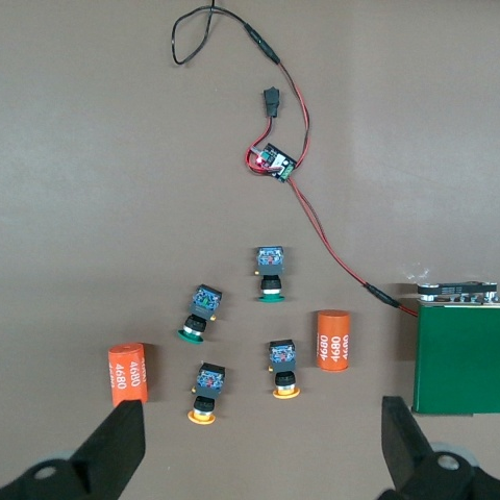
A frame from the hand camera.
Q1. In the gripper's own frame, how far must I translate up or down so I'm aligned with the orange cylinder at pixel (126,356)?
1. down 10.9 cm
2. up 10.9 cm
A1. 1

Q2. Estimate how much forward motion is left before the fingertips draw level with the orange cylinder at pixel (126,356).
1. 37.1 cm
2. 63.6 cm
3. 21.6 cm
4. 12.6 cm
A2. 1

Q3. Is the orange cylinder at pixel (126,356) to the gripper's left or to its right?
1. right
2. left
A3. 2

